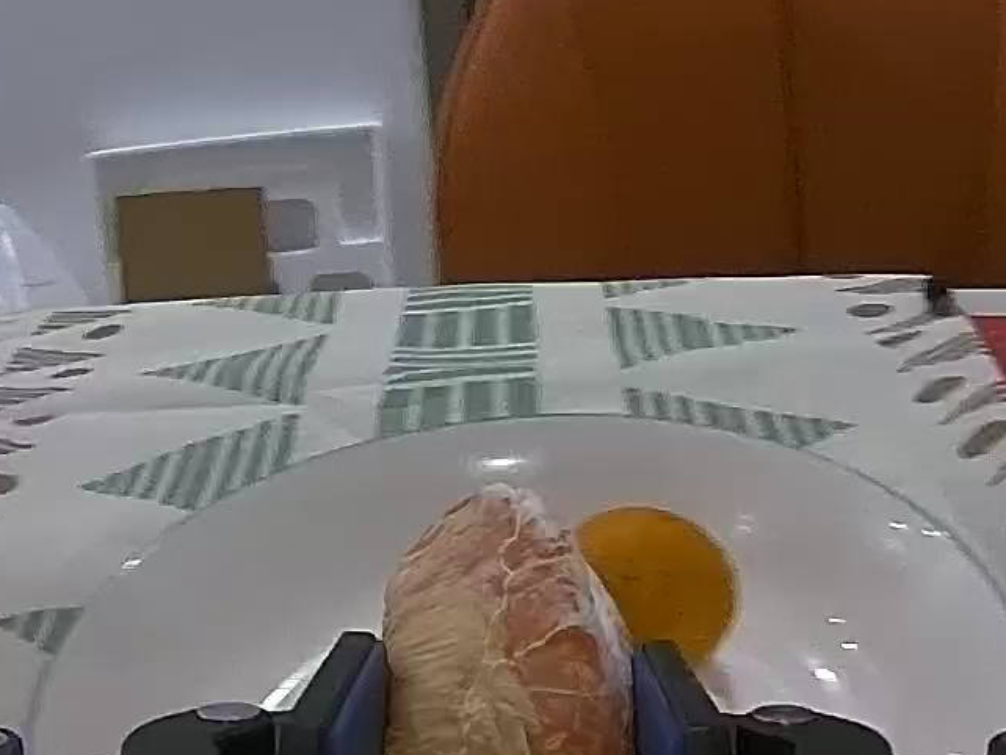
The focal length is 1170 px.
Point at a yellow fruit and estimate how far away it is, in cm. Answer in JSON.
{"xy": [669, 580], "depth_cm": 25.7}
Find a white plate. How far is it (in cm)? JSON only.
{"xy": [870, 616], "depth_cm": 25.6}
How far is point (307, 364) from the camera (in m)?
0.46
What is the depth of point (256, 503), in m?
0.30
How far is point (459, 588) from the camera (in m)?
0.14
